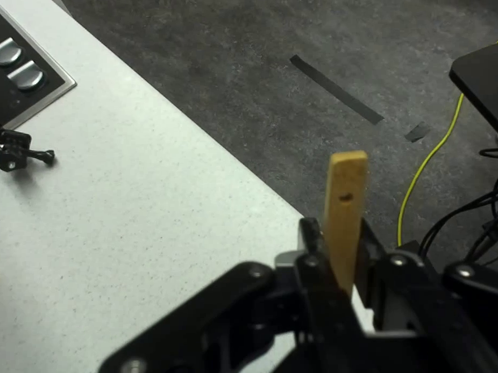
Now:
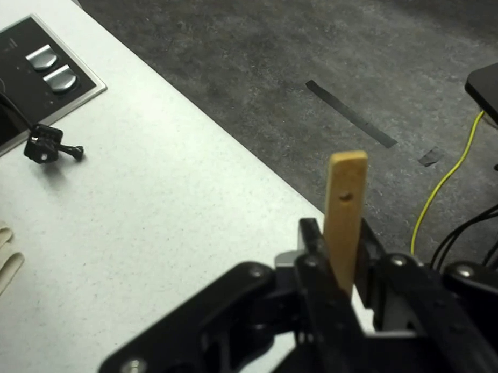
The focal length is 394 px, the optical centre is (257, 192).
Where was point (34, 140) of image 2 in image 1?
[0, 147]
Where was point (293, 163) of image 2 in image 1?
[279, 142]
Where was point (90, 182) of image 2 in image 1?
[63, 188]
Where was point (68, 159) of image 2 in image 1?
[38, 164]
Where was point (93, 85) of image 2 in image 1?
[62, 81]
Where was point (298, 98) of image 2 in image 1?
[282, 75]
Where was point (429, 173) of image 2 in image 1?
[415, 149]
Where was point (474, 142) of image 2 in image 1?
[460, 116]
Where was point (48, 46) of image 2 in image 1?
[11, 39]
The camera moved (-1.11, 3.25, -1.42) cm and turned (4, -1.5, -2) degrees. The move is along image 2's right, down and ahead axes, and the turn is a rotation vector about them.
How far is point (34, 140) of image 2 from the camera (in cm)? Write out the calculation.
Match in image 1: (0, 147)
Lens distortion: small
Without the rotation = (0, 147) rotated by (-4, 1.5, 2) degrees = (17, 167)
Disparity in y = 167 − 140 = 27 px
Pixels from centre = 167 − 192 = -25 px
Depth = (focal length × move down − pixels from centre × move ahead) / disparity = (394 × 3.25 − (-25) × (-1.42)) / 27 = (1280.5 − 35.5) / 27 = 1245 / 27 = 46.1 cm
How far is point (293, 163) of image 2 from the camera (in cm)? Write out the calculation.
Match in image 1: (279, 142)
Lens distortion: small
Without the rotation = (279, 142) rotated by (-4, 1.5, 2) degrees = (290, 171)
Disparity in y = 171 − 163 = 8 px, too small to triangulate
Estimated depth ≈ 151.1 cm
